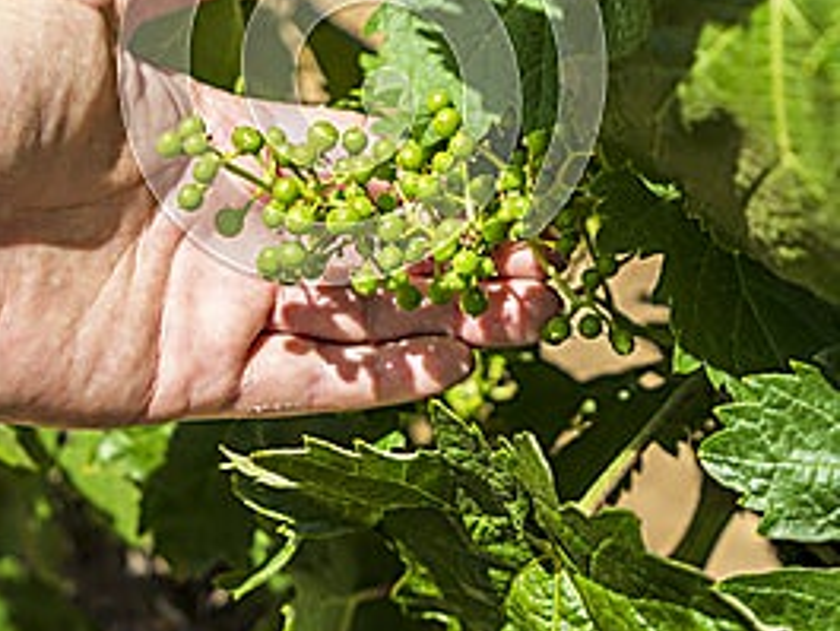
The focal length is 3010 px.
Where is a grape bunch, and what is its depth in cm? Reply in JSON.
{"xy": [397, 210], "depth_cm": 77.8}
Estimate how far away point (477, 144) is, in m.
0.769
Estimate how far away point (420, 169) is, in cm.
76.2
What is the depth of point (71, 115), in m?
0.857
